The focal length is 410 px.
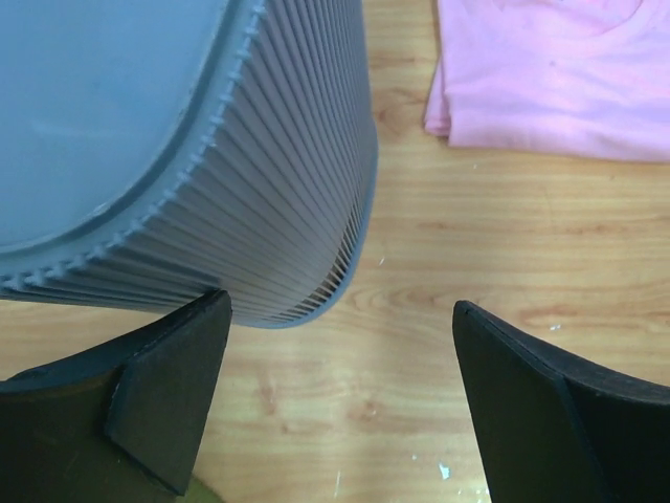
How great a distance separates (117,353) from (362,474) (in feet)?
1.064

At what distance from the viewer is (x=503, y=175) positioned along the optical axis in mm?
381

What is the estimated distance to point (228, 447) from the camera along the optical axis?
36.3 centimetres

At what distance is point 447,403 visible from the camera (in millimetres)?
359

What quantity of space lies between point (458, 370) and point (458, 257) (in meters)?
0.101

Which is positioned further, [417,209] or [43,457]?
[417,209]

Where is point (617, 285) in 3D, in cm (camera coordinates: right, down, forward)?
(24.8, 2.7, 36.4)

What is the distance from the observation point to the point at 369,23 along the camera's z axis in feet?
1.324

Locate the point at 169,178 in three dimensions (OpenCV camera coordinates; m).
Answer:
(-0.039, -0.017, 0.092)

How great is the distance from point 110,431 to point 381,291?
1.014 ft

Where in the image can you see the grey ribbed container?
(157, 136)

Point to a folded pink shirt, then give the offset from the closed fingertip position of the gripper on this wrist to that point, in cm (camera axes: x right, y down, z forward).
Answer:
(555,73), offset (19.4, -18.2, 21.6)

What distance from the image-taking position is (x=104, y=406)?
0.073 metres

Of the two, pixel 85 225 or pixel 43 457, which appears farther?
pixel 85 225

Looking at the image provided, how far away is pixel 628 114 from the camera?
35.3 centimetres

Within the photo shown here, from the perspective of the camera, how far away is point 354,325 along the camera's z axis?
37.1 centimetres

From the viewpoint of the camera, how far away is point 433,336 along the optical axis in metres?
0.366

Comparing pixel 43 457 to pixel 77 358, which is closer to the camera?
pixel 43 457

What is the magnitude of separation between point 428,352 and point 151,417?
304mm
